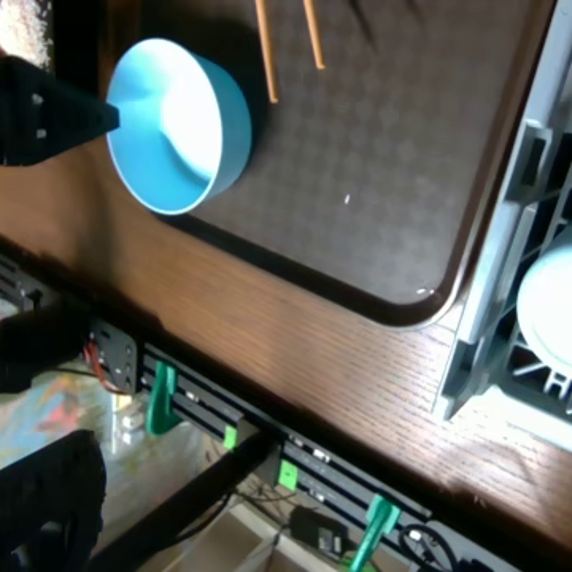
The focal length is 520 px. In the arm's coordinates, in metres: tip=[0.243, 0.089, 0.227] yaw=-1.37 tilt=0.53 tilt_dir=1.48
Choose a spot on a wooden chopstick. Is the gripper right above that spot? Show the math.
Wooden chopstick: pixel (264, 46)
Where the gripper would land: (513, 286)
Gap right in the picture ≈ -0.150 m
Gap up in the picture ≈ 0.106 m
Picture right, in the arm's axes = (cos(yaw), sin(yaw)) = (cos(-1.37), sin(-1.37)) = (0.199, -0.980)
Picture up, in the arm's axes = (-sin(yaw), cos(yaw)) = (0.980, 0.199)
Move = gap right * picture right + gap up * picture up = -0.150 * (0.199, -0.980) + 0.106 * (0.980, 0.199) = (0.074, 0.168) m
Goal = tip + move = (0.243, 0.089) + (0.074, 0.168) = (0.317, 0.257) m
Distance to move = sqrt(0.074^2 + 0.168^2) = 0.184 m
Lined up (within 0.02 m)? 0.184 >= 0.02, so no
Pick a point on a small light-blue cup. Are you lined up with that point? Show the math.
Small light-blue cup: pixel (180, 142)
Where the gripper would land: (513, 286)
Gap right in the picture ≈ -0.289 m
Gap up in the picture ≈ 0.053 m
Picture right, in the arm's axes = (cos(yaw), sin(yaw)) = (cos(-1.37), sin(-1.37)) = (0.199, -0.980)
Picture up, in the arm's axes = (-sin(yaw), cos(yaw)) = (0.980, 0.199)
Move = gap right * picture right + gap up * picture up = -0.289 * (0.199, -0.980) + 0.053 * (0.980, 0.199) = (-0.006, 0.294) m
Goal = tip + move = (0.243, 0.089) + (-0.006, 0.294) = (0.237, 0.383) m
Distance to move = sqrt((-0.006)^2 + 0.294^2) = 0.294 m
Lined up (within 0.02 m)? 0.294 >= 0.02, so no
